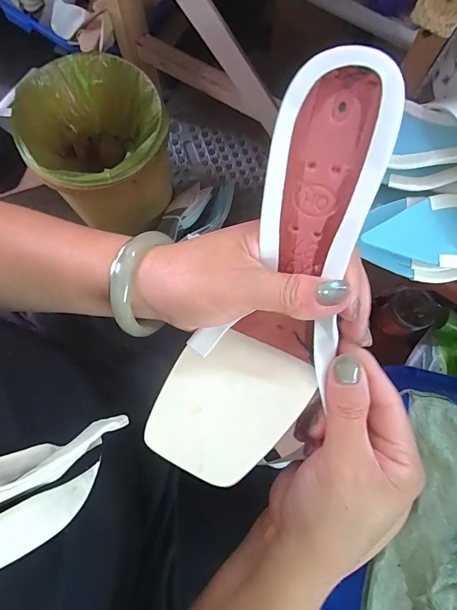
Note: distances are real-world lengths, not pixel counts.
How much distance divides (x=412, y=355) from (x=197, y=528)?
2.006ft

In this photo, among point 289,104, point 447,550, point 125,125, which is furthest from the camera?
point 125,125

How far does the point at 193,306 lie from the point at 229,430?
7.9cm

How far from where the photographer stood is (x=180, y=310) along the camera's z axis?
0.687 feet

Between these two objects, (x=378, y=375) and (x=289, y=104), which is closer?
(x=289, y=104)

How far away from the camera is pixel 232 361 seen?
0.233 m

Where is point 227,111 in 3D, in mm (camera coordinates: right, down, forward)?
(-2, -508, 967)

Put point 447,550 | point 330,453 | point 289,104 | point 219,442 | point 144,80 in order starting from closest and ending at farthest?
point 289,104
point 330,453
point 219,442
point 447,550
point 144,80

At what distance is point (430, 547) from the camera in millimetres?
407

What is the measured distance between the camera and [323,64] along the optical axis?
0.164 meters

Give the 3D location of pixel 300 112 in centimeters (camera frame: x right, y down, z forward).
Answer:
(3.4, -9.1, 17.4)

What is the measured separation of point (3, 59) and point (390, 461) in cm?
136.4

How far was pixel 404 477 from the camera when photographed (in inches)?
7.65

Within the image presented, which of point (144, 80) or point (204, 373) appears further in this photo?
point (144, 80)

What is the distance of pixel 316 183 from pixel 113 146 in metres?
0.774

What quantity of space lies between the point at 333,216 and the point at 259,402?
0.376ft

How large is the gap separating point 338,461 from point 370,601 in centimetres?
35.4

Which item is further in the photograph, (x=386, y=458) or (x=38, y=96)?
(x=38, y=96)

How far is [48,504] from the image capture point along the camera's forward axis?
177mm

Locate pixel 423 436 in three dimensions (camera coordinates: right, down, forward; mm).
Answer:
(236, 159, 446)

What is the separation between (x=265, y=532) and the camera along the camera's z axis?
0.732 feet

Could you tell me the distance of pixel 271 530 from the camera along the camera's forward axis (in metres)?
0.219

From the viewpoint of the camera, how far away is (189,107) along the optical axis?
97.4 centimetres
